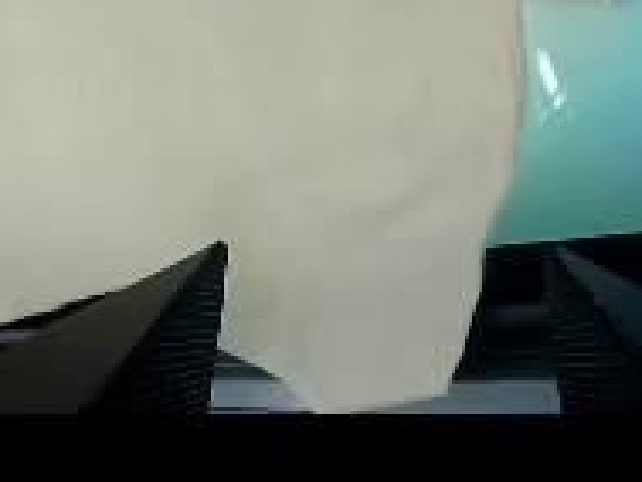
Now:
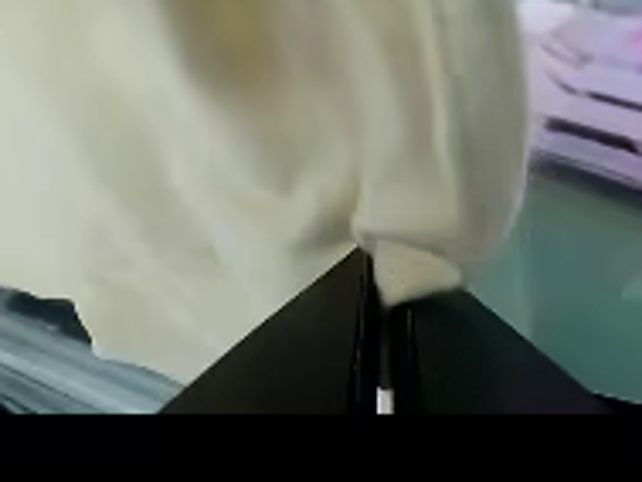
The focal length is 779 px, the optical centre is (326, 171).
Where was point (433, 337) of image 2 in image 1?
on the gripper
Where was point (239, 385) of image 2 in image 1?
on the gripper
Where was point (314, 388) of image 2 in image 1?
on the gripper
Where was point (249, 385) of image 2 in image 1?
on the gripper
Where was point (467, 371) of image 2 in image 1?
on the gripper
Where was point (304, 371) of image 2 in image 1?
on the gripper
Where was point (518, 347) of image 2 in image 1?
on the gripper
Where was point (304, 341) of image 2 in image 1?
on the gripper
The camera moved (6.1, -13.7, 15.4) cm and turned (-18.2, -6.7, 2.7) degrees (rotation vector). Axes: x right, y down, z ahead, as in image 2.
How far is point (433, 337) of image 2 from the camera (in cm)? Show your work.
Match in image 1: it moves with the camera, so can't triangulate
Estimated depth ≈ 12.8 cm
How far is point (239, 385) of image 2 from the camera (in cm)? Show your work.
Match in image 1: it moves with the camera, so can't triangulate
Estimated depth ≈ 10.9 cm
